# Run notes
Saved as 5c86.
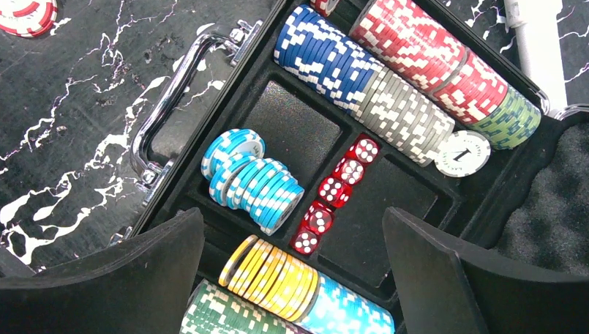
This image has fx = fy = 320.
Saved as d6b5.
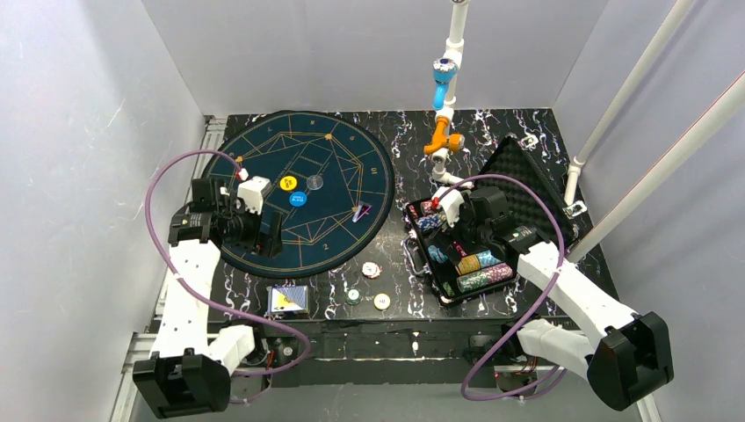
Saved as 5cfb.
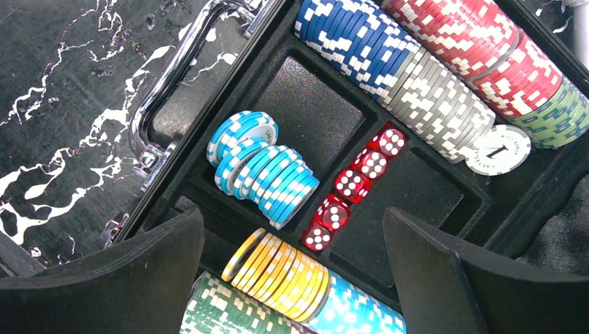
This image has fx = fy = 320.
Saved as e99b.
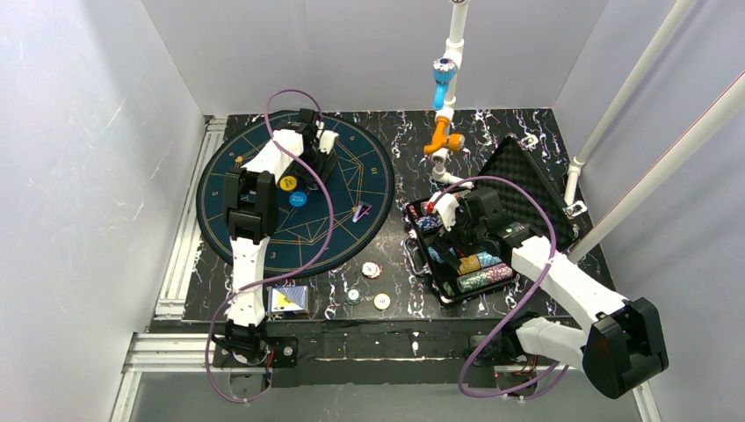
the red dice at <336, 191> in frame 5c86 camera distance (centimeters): 22.1
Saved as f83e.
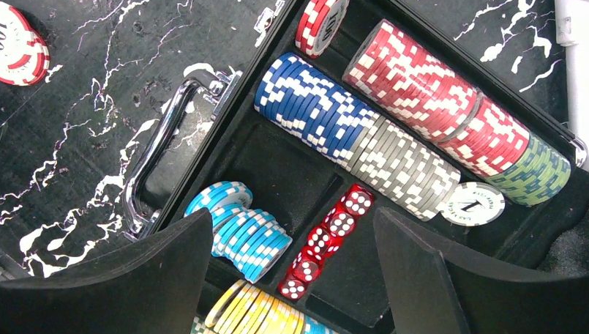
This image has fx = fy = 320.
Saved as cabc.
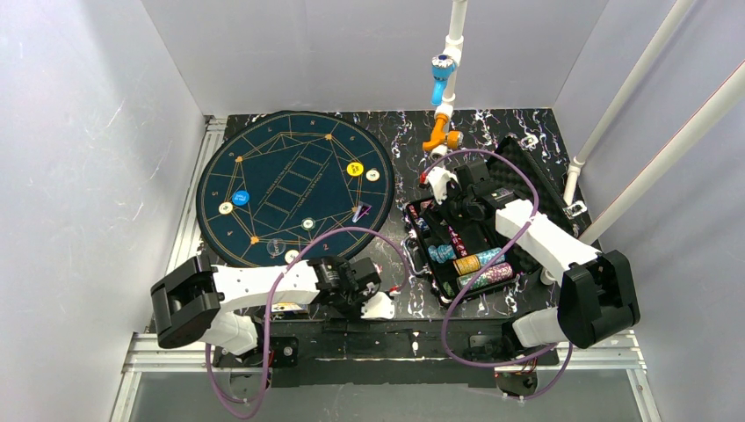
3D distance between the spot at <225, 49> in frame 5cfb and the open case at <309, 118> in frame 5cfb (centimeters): 6.8
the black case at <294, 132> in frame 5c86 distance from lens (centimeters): 23.3
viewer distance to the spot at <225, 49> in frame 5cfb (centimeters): 20.1
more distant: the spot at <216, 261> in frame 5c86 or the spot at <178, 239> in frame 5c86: spot at <216, 261> in frame 5c86
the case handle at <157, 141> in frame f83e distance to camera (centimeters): 21.7
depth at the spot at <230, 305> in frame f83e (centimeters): 21.0
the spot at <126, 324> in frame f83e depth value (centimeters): 7.3
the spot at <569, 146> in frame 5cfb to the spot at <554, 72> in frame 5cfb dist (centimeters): 5.0
